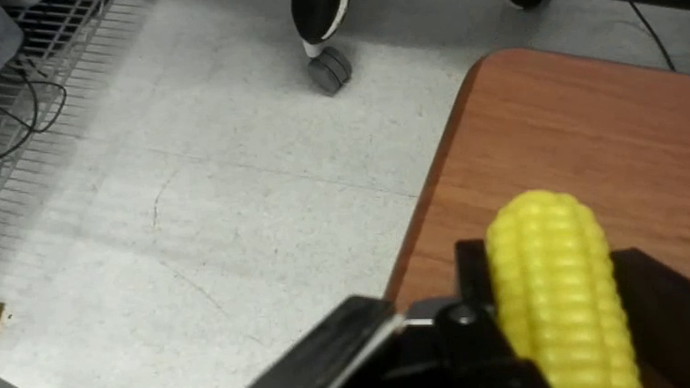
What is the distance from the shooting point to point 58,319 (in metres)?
1.088

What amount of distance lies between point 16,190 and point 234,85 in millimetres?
405

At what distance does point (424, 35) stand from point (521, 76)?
3.290 ft

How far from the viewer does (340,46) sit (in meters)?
1.206

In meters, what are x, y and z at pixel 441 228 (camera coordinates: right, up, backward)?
(0.028, -0.010, -0.189)

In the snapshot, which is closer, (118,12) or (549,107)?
(549,107)

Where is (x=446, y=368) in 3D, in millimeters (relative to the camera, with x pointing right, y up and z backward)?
(17, -29, -111)

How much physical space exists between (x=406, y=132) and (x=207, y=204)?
0.342m

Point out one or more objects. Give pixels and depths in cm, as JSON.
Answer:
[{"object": "maize", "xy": [563, 304], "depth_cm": 13.9}]

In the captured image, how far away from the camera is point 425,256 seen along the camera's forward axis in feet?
0.611

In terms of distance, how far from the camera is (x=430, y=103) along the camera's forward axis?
1.107 meters

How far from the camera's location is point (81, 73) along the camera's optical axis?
52.06 inches

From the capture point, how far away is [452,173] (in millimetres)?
197

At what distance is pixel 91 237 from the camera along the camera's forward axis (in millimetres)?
1142

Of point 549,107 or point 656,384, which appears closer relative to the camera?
point 656,384

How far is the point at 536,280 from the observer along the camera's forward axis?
0.472ft

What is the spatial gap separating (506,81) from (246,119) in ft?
3.283

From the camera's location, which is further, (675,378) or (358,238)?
(358,238)
